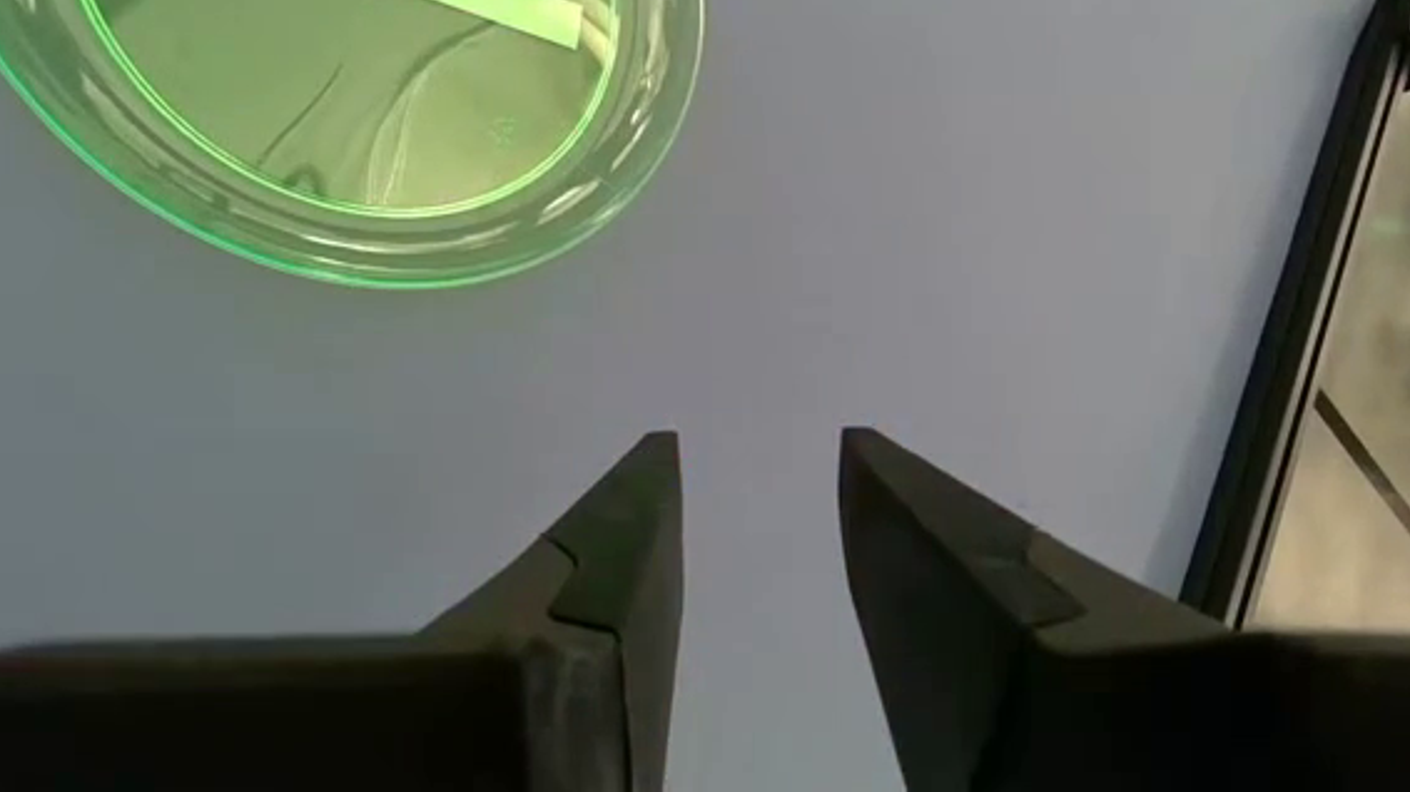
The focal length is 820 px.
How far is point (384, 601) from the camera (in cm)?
17.6
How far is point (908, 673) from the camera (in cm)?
8.1
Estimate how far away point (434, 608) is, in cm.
18.2
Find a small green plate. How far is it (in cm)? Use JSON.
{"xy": [350, 70], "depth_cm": 17.9}
